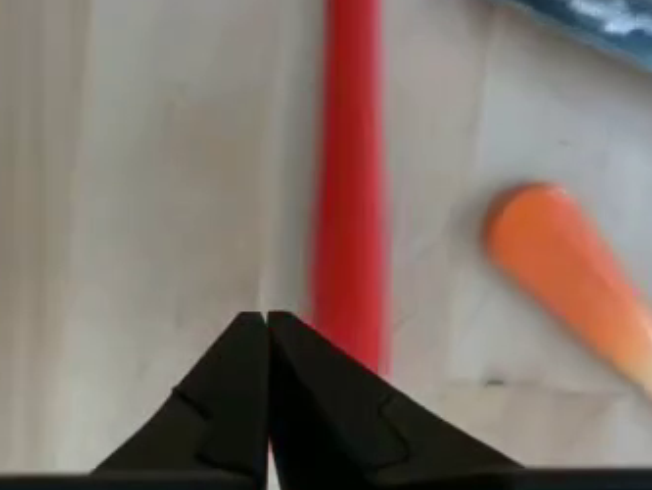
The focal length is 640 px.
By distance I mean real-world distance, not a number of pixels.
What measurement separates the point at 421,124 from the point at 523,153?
0.025 m

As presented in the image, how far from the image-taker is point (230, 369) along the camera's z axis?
0.265 ft

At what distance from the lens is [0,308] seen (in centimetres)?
13.2

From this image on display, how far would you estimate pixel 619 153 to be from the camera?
6.25 inches

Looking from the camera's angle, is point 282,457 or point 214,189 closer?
point 282,457

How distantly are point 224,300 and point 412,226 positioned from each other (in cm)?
4.6

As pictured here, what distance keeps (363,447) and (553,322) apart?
0.107 m

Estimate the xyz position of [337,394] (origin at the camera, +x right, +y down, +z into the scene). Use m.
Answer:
(0.001, 0.018, 0.077)

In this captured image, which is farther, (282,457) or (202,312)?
(202,312)

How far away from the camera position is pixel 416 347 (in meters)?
0.154

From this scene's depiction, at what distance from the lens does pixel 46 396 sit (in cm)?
13.7

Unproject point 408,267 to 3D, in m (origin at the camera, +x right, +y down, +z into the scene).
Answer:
(0.018, 0.005, 0.151)

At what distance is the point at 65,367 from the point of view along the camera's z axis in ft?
0.450

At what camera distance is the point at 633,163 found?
160 mm

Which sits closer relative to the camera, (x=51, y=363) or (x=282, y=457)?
(x=282, y=457)

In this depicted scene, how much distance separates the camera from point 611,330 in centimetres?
16.0

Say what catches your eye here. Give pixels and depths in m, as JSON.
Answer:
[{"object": "red handle", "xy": [349, 122], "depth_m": 0.144}]

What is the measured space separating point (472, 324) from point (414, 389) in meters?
0.020
